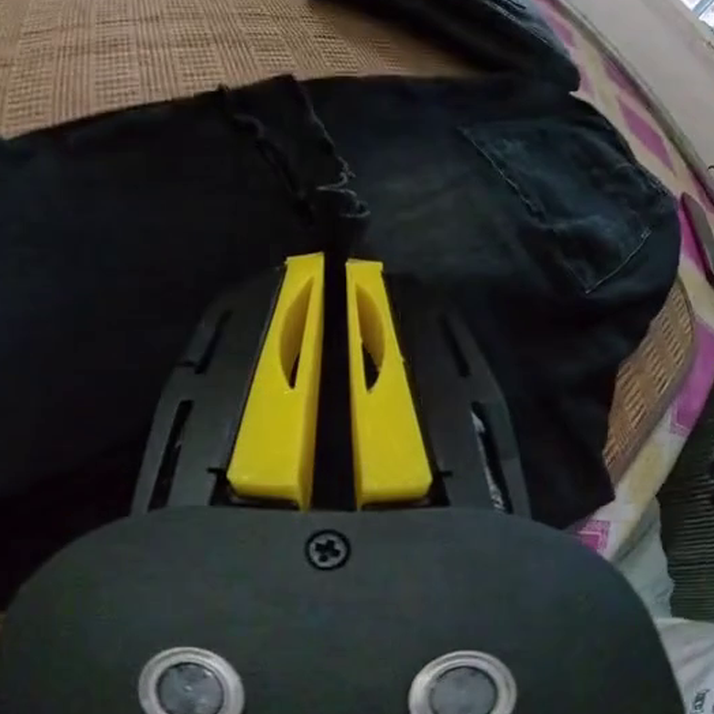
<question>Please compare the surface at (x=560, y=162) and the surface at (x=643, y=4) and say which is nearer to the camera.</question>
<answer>the surface at (x=560, y=162)</answer>
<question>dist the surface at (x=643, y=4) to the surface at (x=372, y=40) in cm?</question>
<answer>109.3 cm</answer>
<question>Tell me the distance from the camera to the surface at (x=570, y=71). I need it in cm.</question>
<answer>35.1 cm</answer>
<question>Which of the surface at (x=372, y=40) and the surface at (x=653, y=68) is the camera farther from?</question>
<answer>the surface at (x=653, y=68)</answer>
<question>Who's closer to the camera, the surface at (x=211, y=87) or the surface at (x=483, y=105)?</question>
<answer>the surface at (x=211, y=87)</answer>
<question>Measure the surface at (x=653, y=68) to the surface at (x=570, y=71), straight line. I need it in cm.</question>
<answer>79.0 cm</answer>
